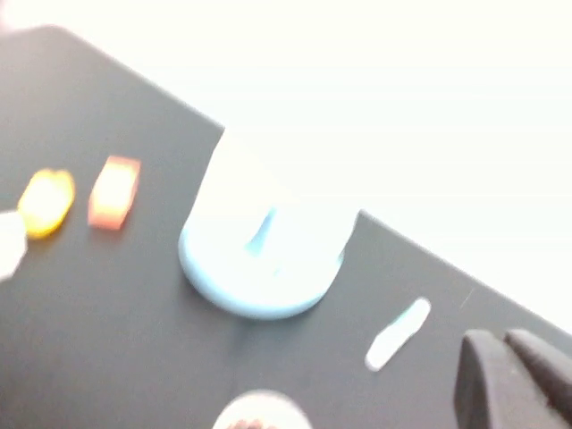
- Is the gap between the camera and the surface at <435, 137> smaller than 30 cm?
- No.
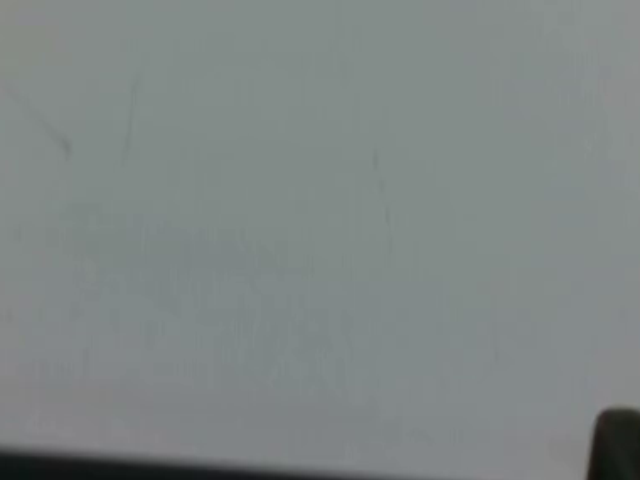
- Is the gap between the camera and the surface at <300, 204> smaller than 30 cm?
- No.
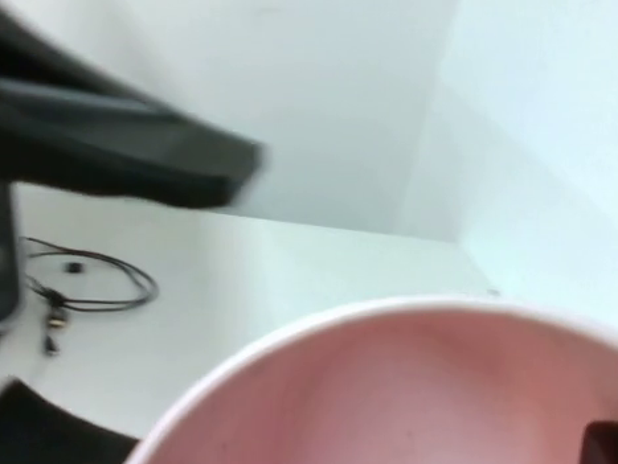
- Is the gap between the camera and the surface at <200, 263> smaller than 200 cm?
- Yes.
